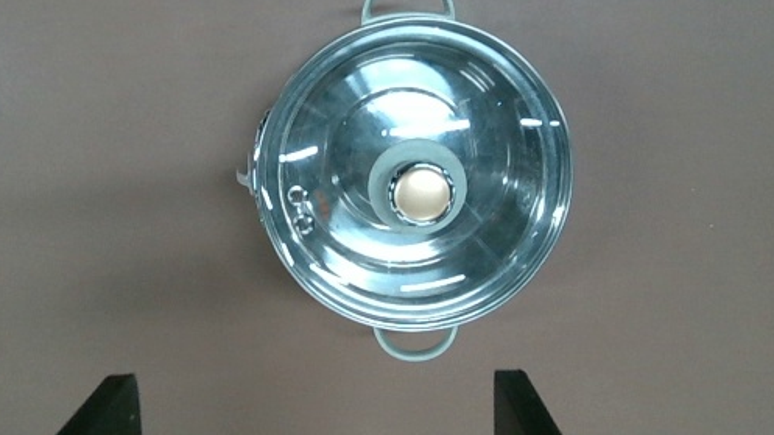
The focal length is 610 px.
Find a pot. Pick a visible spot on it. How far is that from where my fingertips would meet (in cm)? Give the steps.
Where the fingertips would meet: pixel (317, 382), depth ≈ 16.4 cm
Pot: pixel (416, 190), depth ≈ 40.7 cm
Ahead = object depth − fingertip depth = 40.7 − 16.4 = 24.3 cm
Right of the fingertips ≈ 5.1 cm
Down from the fingertips ≈ -4.1 cm
Straight-line distance = √(ahead² + right² + down²) = √(24.3² + 5.1² + (-4.1)²) = 25.2 cm
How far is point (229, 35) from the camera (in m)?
0.569
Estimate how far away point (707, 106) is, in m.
0.582
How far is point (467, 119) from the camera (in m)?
0.548
